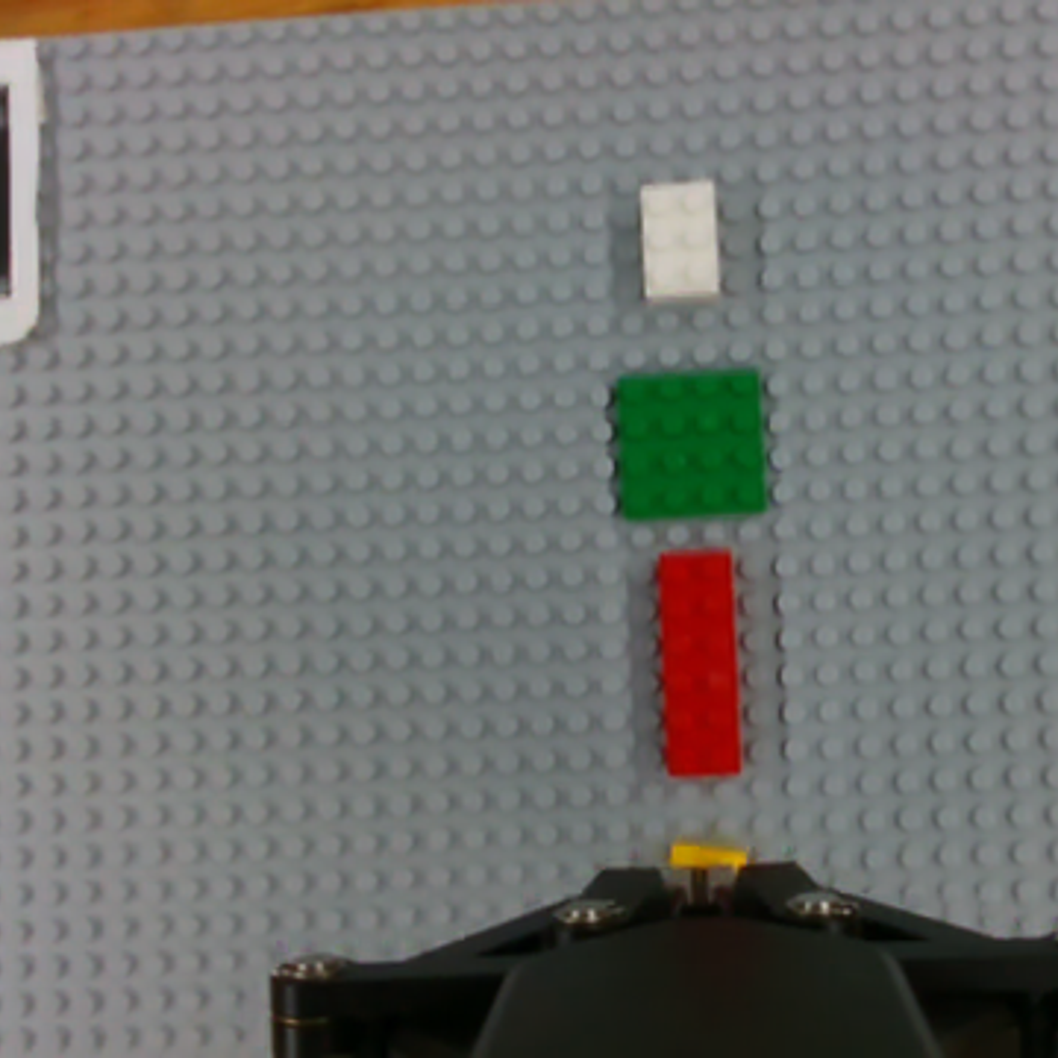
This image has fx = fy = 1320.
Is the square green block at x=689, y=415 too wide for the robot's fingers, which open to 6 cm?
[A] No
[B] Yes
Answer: [A]
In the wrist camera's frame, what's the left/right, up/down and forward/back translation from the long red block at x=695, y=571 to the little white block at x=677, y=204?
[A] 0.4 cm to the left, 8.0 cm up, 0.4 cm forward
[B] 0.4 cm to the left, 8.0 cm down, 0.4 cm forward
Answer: [A]
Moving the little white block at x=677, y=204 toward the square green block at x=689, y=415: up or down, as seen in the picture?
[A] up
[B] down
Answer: [B]
